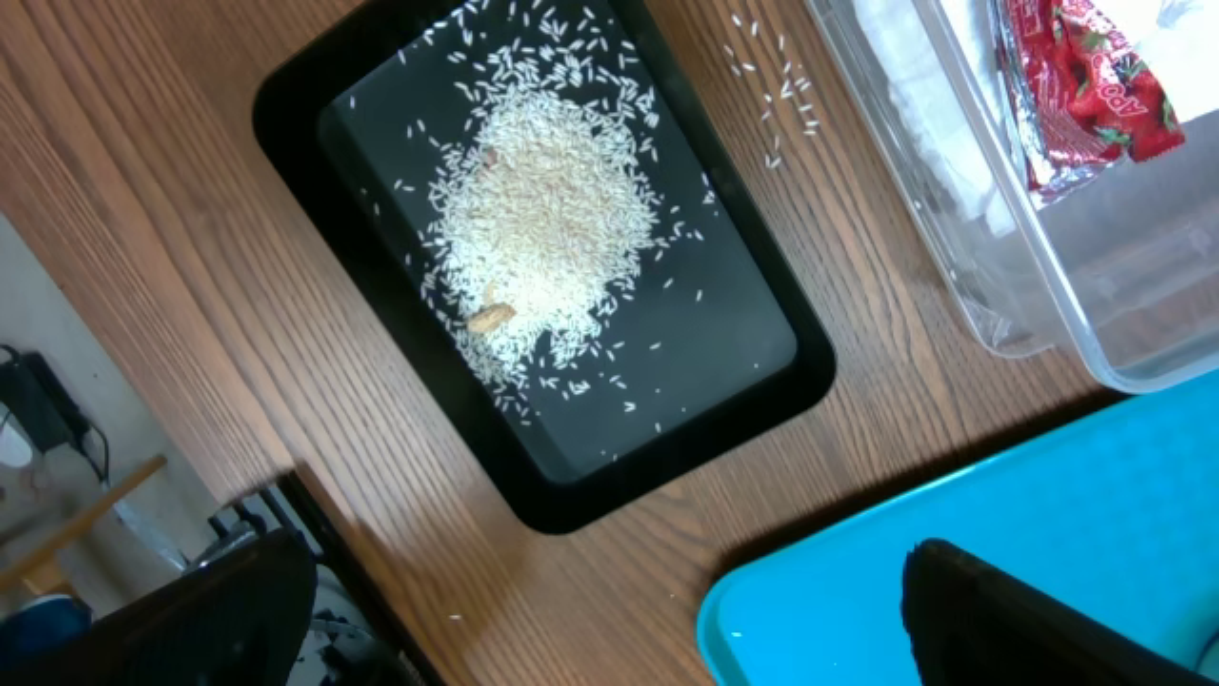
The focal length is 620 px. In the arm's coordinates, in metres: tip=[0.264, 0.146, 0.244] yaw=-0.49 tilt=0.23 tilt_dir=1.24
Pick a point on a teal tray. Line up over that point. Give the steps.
Teal tray: at (1086, 511)
Where the gripper would land: (629, 304)
Error right in the picture ≈ 0.265 m
Error up in the picture ≈ -0.116 m
Picture right, in the arm's axes = (cos(yaw), sin(yaw)) = (cos(-0.49), sin(-0.49)) = (0.882, -0.471)
Picture up, in the arm's axes = (-sin(yaw), cos(yaw)) = (0.471, 0.882)
Move = error right × picture right + error up × picture up = 0.265 × (0.882, -0.471) + (-0.116) × (0.471, 0.882) = (0.179, -0.227) m
New position = tip + move = (0.264, 0.146) + (0.179, -0.227) = (0.443, -0.081) m
Distance to move = √(0.179² + (-0.227)²) = 0.289 m
Lined up before the move (within 0.02 m)? 0.289 ≥ 0.02, so no
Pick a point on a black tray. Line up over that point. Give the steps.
Black tray: at (738, 372)
Where the gripper would land: (629, 304)
Error right in the picture ≈ 0.061 m
Error up in the picture ≈ -0.038 m
Picture right, in the arm's axes = (cos(yaw), sin(yaw)) = (cos(-0.49), sin(-0.49)) = (0.882, -0.471)
Picture up, in the arm's axes = (-sin(yaw), cos(yaw)) = (0.471, 0.882)
Move = error right × picture right + error up × picture up = 0.061 × (0.882, -0.471) + (-0.038) × (0.471, 0.882) = (0.036, -0.062) m
New position = tip + move = (0.264, 0.146) + (0.036, -0.062) = (0.300, 0.084) m
Distance to move = √(0.036² + (-0.062)²) = 0.072 m
Lined up before the move (within 0.02 m)? 0.072 ≥ 0.02, so no
